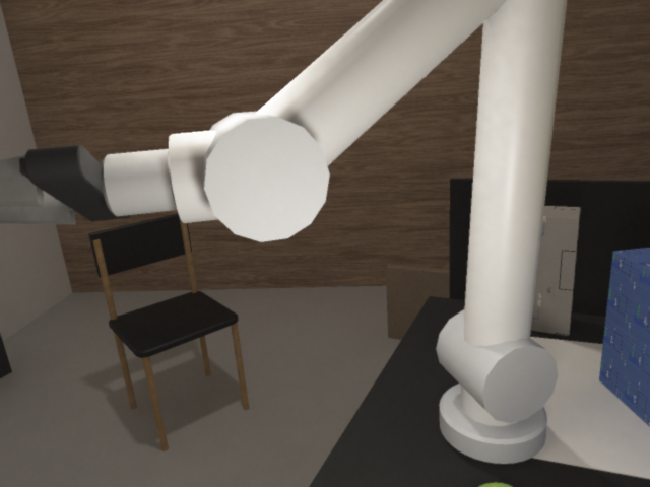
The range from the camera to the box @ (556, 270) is 84.2 cm.
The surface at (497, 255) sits 54.9 cm from the camera.
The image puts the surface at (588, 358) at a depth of 79.6 cm.
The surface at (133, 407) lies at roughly 233.1 cm from the camera.
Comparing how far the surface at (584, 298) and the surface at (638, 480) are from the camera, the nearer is the surface at (638, 480).
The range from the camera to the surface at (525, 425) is 60.8 cm.
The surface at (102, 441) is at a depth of 213.0 cm.
